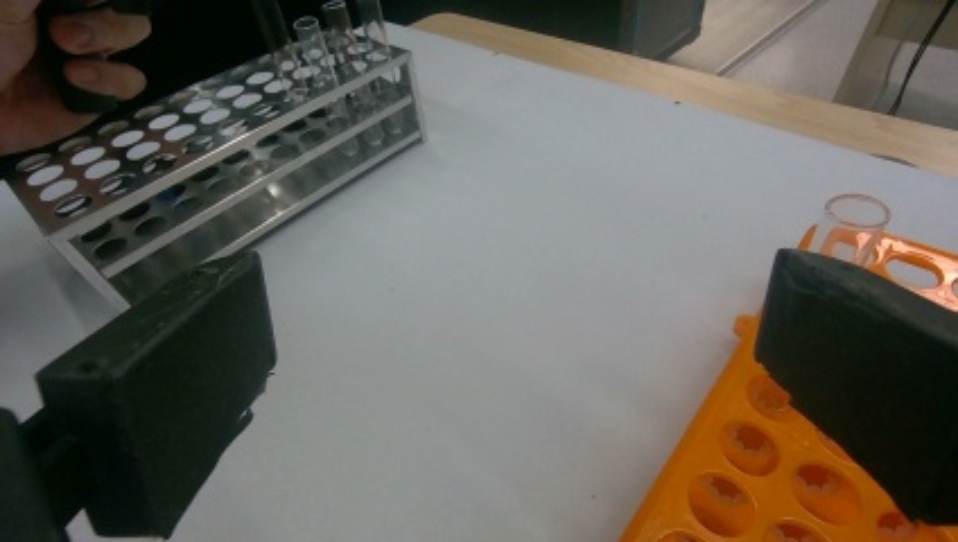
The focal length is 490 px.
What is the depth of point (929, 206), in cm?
29.0
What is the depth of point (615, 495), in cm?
19.8
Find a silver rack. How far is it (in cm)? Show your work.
Location: (231, 188)
Edges: (52, 244), (410, 65)
Span in the image = √((410 − 52)² + (244 − 65)²) = 400 px
Actual span ≈ 24.0 cm
Depth = focal length × actual span / span in the image = 490 × 24.0 / 400 = 29.4 cm
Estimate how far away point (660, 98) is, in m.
0.410
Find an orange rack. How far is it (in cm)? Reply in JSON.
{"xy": [760, 482], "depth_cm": 15.0}
